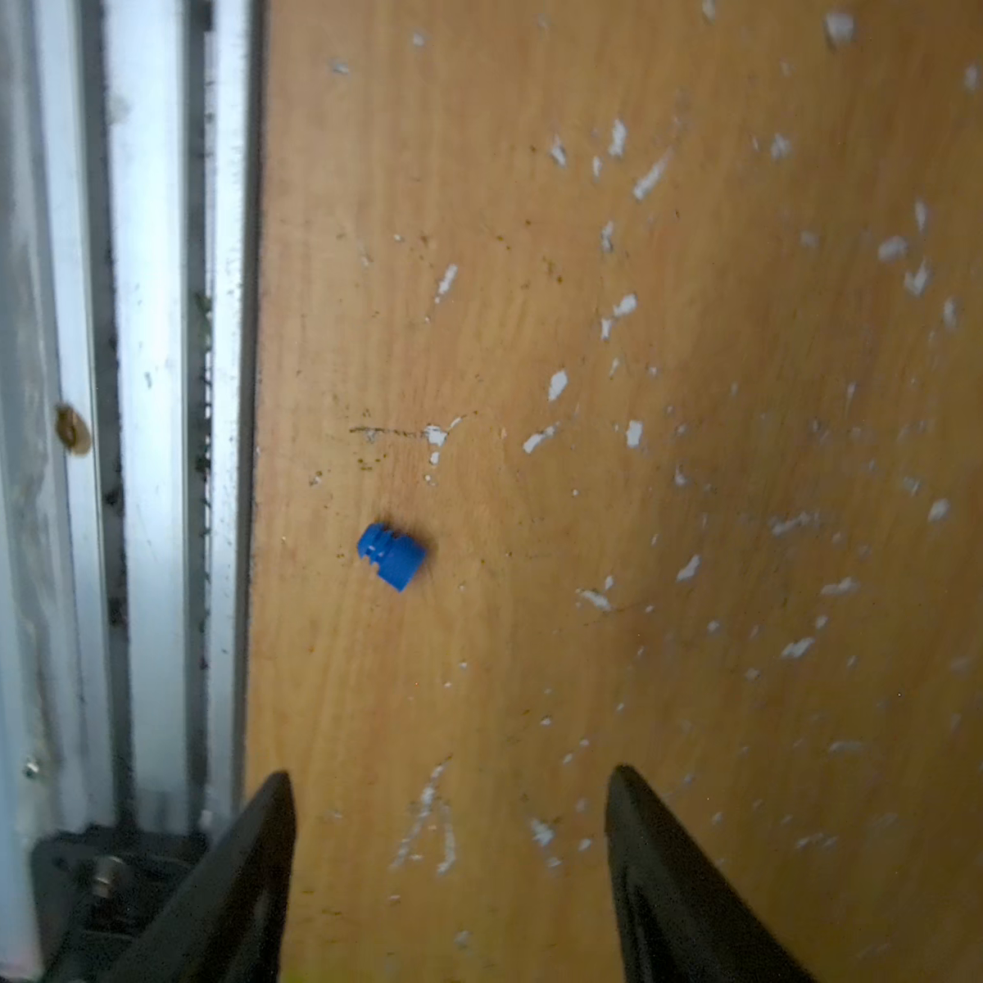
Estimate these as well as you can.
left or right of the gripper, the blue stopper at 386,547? left
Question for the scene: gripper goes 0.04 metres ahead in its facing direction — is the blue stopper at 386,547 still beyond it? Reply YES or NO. YES
